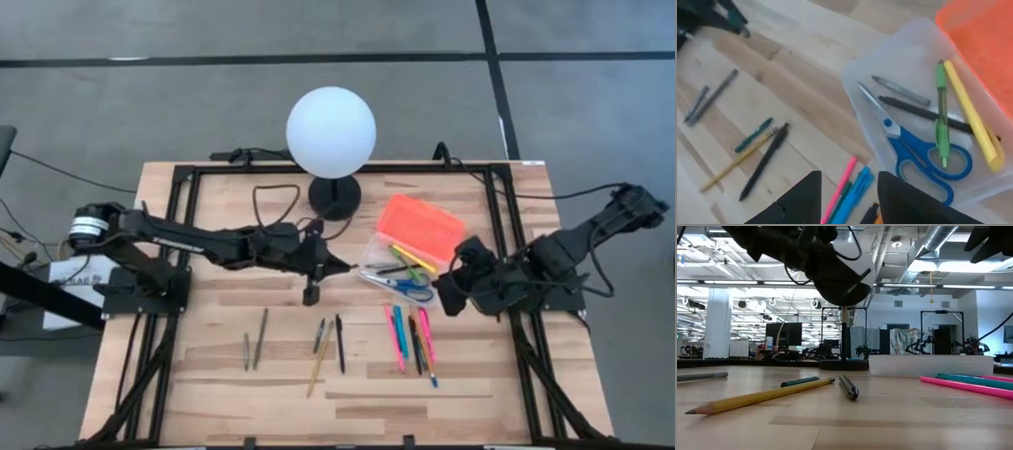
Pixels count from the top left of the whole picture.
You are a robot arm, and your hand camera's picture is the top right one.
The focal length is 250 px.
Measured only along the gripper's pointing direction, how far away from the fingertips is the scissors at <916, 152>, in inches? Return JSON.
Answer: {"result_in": 7}
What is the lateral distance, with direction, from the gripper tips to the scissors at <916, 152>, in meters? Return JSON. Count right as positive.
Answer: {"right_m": 0.09}
